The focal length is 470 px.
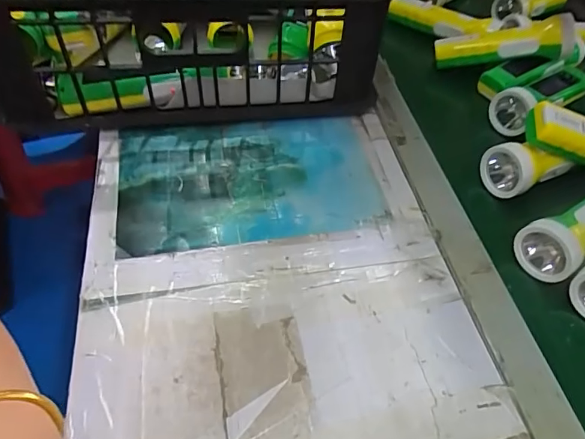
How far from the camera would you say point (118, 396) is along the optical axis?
1.069 feet

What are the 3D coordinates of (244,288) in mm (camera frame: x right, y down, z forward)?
(-38, 55, 381)

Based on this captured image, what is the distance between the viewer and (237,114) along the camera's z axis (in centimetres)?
51.1

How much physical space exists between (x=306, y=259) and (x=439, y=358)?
0.438 ft

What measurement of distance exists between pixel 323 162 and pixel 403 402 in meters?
0.25

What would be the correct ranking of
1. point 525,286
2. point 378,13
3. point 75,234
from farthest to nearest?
point 75,234 → point 378,13 → point 525,286

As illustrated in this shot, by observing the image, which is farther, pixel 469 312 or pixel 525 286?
pixel 525 286

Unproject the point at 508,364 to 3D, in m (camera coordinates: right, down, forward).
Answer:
(0.164, 0.111, 0.343)

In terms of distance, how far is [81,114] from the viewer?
482 mm

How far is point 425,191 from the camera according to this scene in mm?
460

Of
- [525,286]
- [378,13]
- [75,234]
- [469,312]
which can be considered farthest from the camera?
[75,234]

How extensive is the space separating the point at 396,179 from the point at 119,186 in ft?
0.87

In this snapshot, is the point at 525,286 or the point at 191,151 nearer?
the point at 525,286

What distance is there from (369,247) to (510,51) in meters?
0.37

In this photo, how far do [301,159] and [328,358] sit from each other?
212 mm

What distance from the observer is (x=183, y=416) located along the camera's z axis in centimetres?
31.5

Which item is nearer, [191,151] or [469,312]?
[469,312]

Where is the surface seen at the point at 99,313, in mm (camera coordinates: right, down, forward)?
(-143, 70, 362)

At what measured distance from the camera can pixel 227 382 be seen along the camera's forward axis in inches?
13.02

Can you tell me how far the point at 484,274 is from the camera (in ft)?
1.31

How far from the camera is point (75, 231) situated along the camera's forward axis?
4.603 ft

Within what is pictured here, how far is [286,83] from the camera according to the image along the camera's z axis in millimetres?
504

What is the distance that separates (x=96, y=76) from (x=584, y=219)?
471 millimetres
